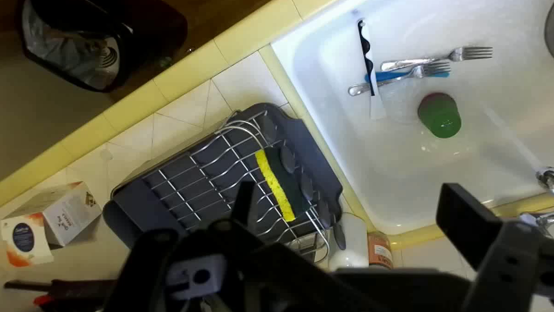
The camera is separated from the surface at (375,74) by 73 cm.
The camera is separated from the surface at (44,89) by 136 cm.
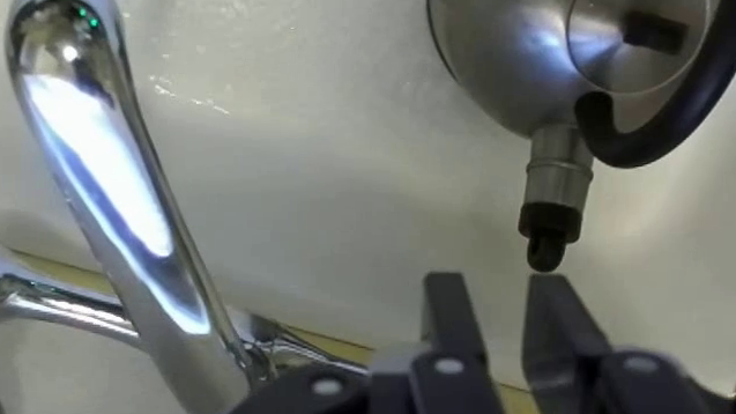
The camera is separated from the surface at (676,126) by 39 cm.
The camera is separated from the surface at (677,219) by 63 cm.
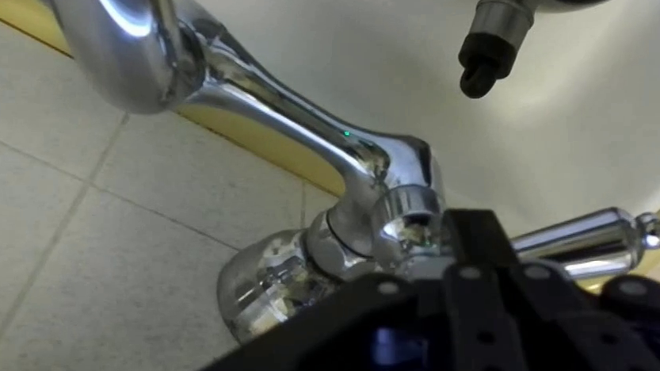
The camera is separated from the surface at (254,128) by 35 cm.
The camera is separated from the surface at (430,311) by 12 cm.
